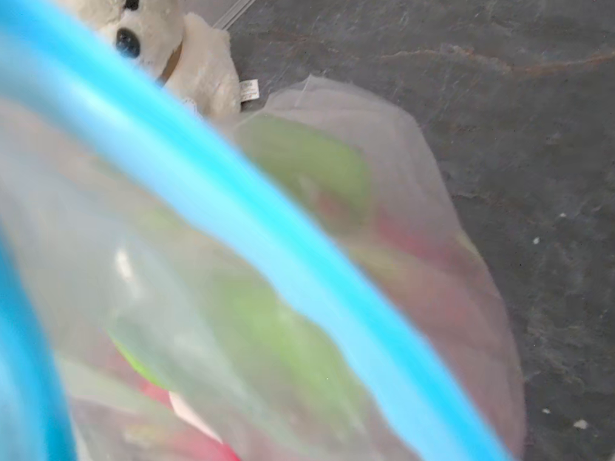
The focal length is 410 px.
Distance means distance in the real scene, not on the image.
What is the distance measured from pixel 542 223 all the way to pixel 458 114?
0.357 feet

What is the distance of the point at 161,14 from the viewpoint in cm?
29.9

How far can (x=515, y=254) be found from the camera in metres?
0.345

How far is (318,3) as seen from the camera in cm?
49.6

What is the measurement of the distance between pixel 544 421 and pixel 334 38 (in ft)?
1.197

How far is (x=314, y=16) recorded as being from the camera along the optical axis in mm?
489

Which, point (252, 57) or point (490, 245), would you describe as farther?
point (252, 57)

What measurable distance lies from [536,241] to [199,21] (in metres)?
0.324

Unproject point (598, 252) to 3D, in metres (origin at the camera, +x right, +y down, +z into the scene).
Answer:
(0.184, 0.017, 0.338)

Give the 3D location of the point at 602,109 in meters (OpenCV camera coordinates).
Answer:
(0.205, -0.080, 0.382)

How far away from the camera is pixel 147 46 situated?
289mm

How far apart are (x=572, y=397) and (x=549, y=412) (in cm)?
1.6

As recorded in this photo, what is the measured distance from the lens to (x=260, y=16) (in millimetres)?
510

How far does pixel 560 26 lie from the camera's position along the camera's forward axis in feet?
1.377

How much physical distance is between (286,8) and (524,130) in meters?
0.282

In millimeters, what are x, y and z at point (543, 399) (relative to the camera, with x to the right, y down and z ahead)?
(141, 102, 303)

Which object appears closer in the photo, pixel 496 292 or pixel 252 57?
pixel 496 292

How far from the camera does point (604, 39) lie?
0.407 metres

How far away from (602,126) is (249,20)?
0.352 m

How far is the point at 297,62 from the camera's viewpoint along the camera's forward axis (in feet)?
1.529
